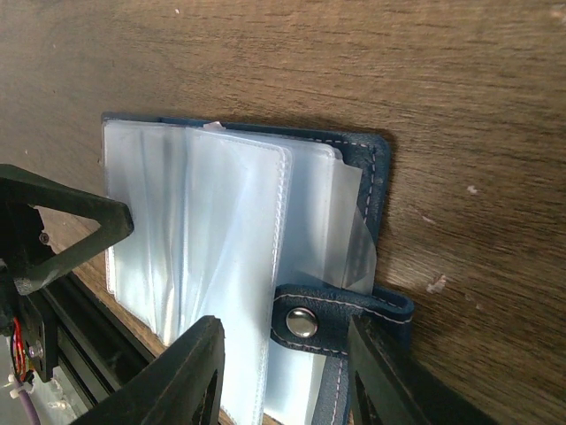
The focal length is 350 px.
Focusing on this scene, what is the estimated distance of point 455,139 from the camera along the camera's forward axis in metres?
0.080

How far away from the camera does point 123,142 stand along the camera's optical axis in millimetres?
159

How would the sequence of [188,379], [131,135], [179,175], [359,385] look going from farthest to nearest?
[131,135], [179,175], [359,385], [188,379]

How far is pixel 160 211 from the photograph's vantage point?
145 mm

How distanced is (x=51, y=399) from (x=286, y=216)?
1.118ft

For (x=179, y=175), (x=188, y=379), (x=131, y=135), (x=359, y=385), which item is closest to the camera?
(x=188, y=379)

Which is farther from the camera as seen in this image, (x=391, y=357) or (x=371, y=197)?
(x=371, y=197)

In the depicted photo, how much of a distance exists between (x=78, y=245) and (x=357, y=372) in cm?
14.3

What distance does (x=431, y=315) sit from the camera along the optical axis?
0.089 m

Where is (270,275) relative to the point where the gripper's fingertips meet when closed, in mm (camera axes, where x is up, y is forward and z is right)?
(17, 2, -5)

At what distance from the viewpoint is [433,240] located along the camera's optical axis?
86 mm

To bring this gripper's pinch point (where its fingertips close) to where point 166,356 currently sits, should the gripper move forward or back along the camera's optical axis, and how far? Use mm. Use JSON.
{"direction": "back", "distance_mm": 27}

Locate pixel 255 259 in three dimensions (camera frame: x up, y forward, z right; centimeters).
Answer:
(-1.4, 10.2, -0.8)

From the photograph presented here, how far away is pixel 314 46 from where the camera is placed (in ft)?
0.331

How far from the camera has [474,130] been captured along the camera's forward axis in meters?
0.077

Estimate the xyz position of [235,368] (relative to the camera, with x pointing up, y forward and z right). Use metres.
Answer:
(-0.052, 0.114, -0.015)

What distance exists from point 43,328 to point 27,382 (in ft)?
0.383

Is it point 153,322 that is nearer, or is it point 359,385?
point 359,385

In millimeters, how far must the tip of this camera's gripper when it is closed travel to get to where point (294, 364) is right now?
14

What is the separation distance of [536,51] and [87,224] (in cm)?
23.8

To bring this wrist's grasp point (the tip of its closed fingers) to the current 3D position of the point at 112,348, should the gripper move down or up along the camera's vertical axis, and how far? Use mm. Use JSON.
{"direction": "down", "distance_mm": 57}

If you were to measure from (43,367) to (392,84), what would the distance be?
0.351m

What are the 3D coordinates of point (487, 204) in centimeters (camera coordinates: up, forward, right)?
(0.2, 7.8, 4.7)

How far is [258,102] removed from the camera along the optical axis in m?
0.117

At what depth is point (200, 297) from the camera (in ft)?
0.423

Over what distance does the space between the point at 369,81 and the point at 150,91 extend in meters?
0.109

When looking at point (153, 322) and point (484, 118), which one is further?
point (153, 322)
